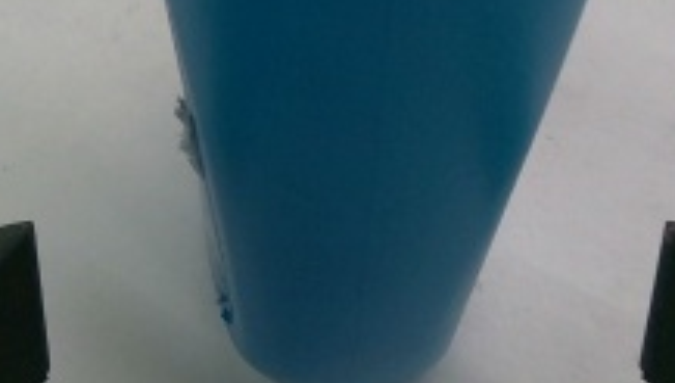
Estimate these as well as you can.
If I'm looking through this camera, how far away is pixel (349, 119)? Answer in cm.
6.7 centimeters
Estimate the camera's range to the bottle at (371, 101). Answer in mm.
65 millimeters
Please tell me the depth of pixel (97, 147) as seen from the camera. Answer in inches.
6.2 inches
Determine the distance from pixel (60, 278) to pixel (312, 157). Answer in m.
0.089 meters
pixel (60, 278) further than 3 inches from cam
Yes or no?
yes
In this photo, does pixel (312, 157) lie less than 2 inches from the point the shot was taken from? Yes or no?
no
